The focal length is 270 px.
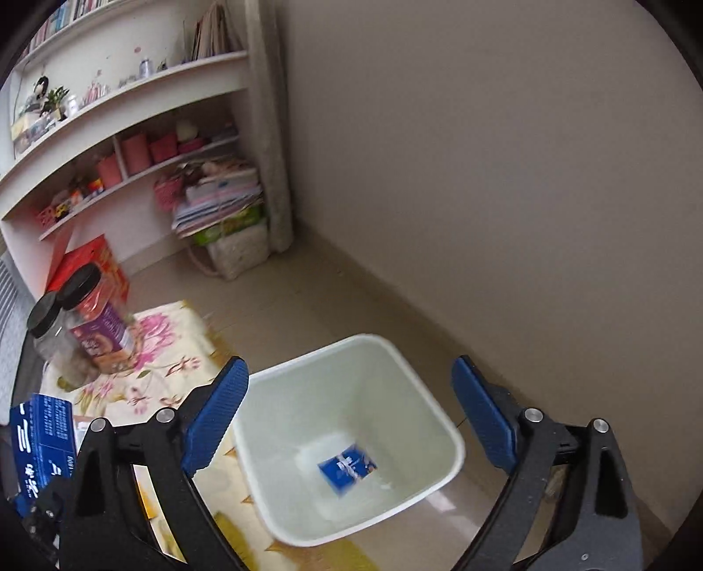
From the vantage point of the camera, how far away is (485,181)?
364 millimetres

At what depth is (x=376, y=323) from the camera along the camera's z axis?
2.402 ft

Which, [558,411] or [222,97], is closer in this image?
[558,411]

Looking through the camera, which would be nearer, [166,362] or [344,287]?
[166,362]

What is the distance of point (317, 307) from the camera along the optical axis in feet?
2.586

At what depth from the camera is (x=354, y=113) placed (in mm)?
531

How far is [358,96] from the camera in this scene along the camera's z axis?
49.2 cm

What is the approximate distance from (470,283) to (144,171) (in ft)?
3.675

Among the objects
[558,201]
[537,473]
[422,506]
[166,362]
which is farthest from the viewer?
[422,506]

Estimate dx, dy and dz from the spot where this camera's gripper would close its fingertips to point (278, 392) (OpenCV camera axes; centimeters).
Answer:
(-10.3, 11.1, 21.6)

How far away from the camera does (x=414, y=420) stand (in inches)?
12.69

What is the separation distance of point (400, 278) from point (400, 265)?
36 mm

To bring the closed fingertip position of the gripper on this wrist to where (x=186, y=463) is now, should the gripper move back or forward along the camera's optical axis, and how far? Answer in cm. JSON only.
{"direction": "back", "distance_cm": 7.8}

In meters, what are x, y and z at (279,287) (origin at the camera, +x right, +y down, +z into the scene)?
(-0.237, 0.004, 0.862)

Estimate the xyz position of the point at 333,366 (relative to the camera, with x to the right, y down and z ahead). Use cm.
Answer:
(-2.6, 11.3, 36.9)

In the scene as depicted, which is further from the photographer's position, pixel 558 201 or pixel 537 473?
pixel 558 201

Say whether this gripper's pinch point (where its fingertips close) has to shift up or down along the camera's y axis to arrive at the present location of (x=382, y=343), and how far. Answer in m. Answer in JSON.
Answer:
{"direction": "down", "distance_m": 0.038}

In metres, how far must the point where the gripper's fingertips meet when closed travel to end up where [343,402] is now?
0.348

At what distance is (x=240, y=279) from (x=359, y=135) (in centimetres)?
63.2

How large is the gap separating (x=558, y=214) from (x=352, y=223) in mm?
551

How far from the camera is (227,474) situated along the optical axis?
8.65 inches

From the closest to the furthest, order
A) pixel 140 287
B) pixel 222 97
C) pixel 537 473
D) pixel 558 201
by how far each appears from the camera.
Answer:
1. pixel 537 473
2. pixel 558 201
3. pixel 222 97
4. pixel 140 287

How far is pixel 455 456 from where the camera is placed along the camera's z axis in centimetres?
22.8

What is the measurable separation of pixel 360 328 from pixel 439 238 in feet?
1.098

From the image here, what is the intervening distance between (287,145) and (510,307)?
34.02 inches

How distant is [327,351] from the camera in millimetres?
349

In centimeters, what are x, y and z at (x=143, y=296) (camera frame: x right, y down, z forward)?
(-86.4, 4.2, 87.0)
